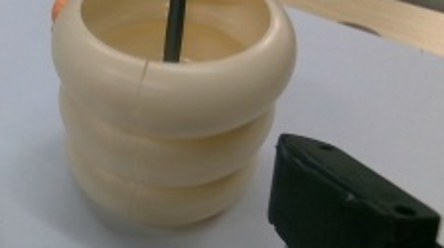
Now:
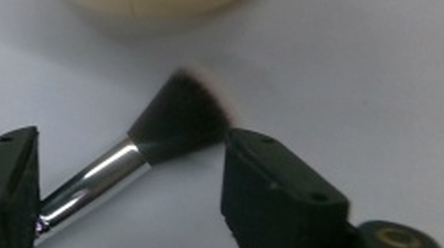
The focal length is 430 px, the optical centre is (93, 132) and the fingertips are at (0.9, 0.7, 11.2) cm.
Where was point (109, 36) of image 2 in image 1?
[107, 227]
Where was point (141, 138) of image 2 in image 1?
out of view
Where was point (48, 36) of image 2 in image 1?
[65, 217]
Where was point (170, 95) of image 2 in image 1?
out of view
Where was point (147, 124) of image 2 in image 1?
out of view
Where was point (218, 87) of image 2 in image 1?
out of view
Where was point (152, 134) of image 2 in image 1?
out of view
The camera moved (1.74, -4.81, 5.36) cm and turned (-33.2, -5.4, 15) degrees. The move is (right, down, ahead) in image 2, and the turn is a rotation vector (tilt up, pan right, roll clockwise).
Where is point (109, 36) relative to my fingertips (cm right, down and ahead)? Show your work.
Match in image 1: (107, 227)
Lens distortion: small
With the camera's turn undone = (107, 227) rotated by (33.2, 5.4, -15) degrees = (141, -42)
Shift in y = -42 - 36 = -78 px
Pixels from centre = -42 - 132 = -174 px
Depth = (focal length × move down - pixels from centre × move ahead) / shift = (430 × (-4.81) - (-174) × 5.36) / (-78) = (-2068.3 - (-932.64)) / (-78) = -1135.66 / (-78) = 14.6 cm
Right of the camera = (x - centre x) × depth / focal length = (109 - 93) × 14.6 / 430 = 0.5 cm
Down from the camera = (y - centre y) × depth / focal length = (36 - 132) × 14.6 / 430 = -3.3 cm
Offset = (right, down, depth) - fingertips = (0.5, -3.3, 14.6) - (0.9, 0.7, 11.2) = (-0.4, -4.0, 3.4) cm
If I closed now, would that point be between the fingertips? no
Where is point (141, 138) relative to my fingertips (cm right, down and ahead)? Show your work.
Match in image 1: out of view, so can't triangulate
Depth by eye ≈ 13.0 cm
Right of the camera = (x - centre x) × depth / focal length = (141 - 93) × 13.0 / 430 = 1.5 cm
Down from the camera = (y - centre y) × depth / focal length = (138 - 132) × 13.0 / 430 = 0.2 cm
Offset = (right, down, depth) - fingertips = (1.5, 0.2, 13.0) - (0.9, 0.7, 11.2) = (0.6, -0.5, 1.8) cm
If I closed now, would that point be between the fingertips? no
